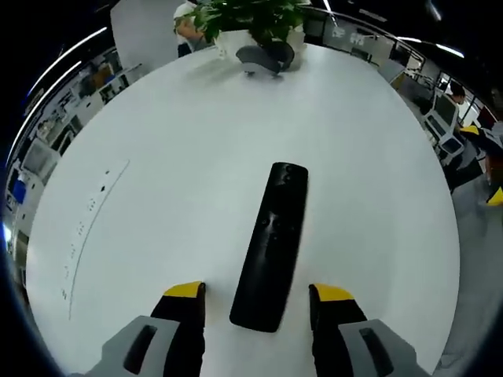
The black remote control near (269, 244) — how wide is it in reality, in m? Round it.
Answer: 0.04 meters
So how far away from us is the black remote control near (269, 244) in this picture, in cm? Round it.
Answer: 13 centimeters
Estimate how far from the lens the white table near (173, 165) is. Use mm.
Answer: 189 millimeters
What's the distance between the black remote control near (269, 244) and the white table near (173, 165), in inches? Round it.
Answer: 6 inches
